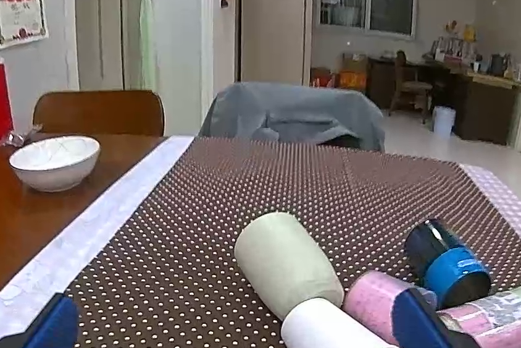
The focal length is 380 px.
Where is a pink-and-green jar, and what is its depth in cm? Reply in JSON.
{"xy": [500, 324], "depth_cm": 23.8}
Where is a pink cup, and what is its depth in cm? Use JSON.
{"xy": [373, 305], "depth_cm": 29.8}
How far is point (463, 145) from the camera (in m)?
3.28
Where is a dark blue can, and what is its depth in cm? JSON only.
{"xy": [447, 262], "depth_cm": 33.2}
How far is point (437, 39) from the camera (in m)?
4.40
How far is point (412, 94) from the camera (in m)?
4.29
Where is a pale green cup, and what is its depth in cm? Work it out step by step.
Pixel: (287, 265)
Edges: (255, 291), (319, 247)
Size in the image = √((319 − 255)² + (291 − 247)²) = 78 px
True size ≈ 7.3 cm
Depth = focal length × true size / size in the image = 380 × 7.3 / 78 = 35.6 cm
